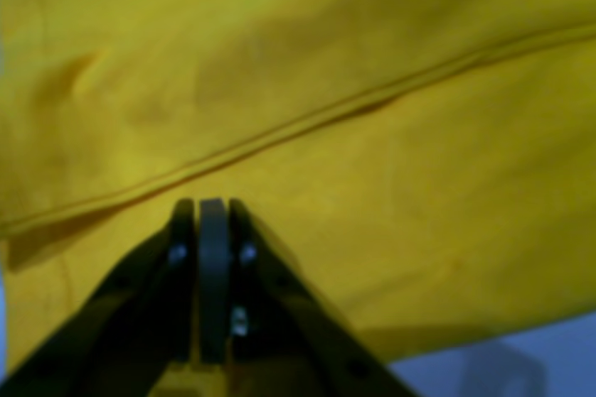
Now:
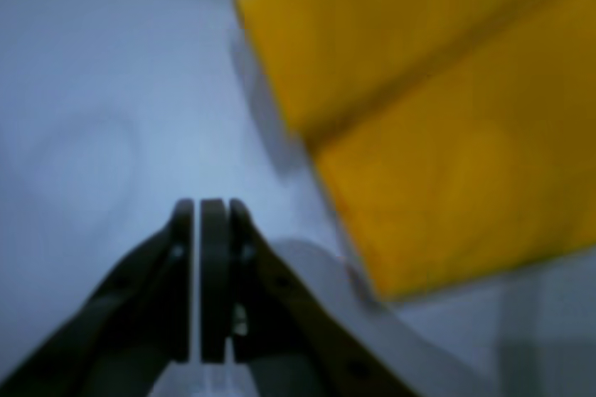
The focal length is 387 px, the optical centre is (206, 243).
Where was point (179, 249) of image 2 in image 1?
on the gripper
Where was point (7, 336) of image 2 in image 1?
out of view
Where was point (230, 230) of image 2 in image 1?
on the gripper
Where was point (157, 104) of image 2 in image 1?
out of view
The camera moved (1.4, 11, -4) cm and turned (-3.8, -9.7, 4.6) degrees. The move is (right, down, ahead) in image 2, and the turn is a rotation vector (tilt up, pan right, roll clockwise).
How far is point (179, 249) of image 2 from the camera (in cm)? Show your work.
Same point in image 1: it moves with the camera, so can't triangulate
Depth by eye ≈ 9.8 cm
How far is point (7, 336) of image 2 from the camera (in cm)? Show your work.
Same point in image 1: out of view, so can't triangulate
Depth by eye ≈ 20.7 cm
